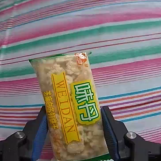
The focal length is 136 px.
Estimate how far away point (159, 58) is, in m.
0.147
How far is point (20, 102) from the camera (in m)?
0.170
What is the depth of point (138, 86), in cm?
14.2
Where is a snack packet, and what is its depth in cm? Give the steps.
Position in the image: (71, 106)
Opposite edges: (45, 112), (98, 101)
Size in pixels = √((98 - 45)² + (112 - 101)²) = 54 px
Real size ≈ 4.1 cm
Depth = focal length × real size / size in pixels = 136 × 4.1 / 54 = 10.3 cm
